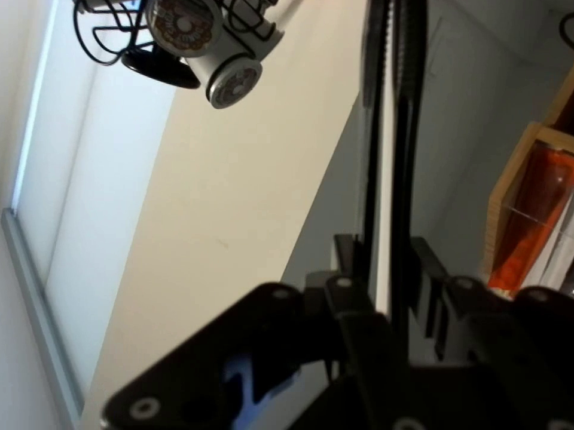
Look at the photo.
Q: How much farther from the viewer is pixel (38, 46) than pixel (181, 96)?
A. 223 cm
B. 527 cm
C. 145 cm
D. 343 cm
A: C. 145 cm
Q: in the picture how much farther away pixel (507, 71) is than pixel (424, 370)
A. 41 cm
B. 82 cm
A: B. 82 cm
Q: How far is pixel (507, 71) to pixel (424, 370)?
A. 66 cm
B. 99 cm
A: B. 99 cm
